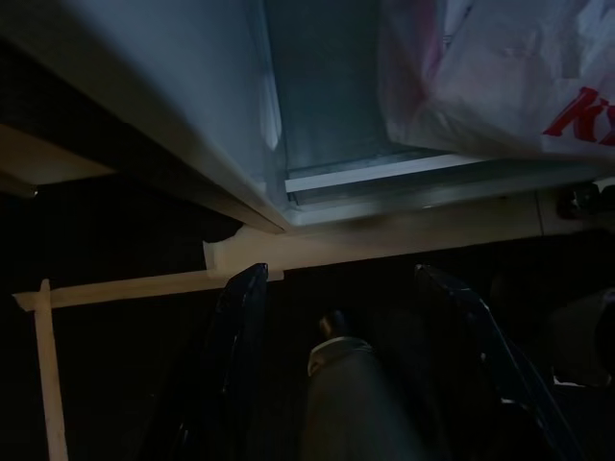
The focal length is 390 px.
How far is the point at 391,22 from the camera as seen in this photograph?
0.291 meters

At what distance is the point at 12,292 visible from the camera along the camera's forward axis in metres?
0.670

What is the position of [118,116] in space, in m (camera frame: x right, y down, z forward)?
(-0.051, -0.029, 0.101)

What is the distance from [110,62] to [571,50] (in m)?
0.268

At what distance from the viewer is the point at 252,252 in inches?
26.32

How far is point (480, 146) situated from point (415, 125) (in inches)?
2.23

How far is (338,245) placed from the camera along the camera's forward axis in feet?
2.181

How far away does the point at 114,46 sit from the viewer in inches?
3.18

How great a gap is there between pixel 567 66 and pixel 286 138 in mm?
236

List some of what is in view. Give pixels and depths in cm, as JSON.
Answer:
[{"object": "bag", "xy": [500, 78], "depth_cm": 25.5}]

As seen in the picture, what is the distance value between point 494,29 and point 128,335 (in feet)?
2.228

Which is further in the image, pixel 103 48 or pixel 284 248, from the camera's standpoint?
pixel 284 248

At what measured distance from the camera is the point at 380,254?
662mm

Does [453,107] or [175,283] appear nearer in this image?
[453,107]

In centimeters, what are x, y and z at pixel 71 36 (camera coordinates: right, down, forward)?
(-4.6, -3.6, 7.4)

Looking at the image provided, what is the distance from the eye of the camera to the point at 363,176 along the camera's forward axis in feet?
1.195

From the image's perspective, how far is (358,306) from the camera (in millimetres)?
658

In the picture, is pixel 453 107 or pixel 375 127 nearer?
pixel 453 107
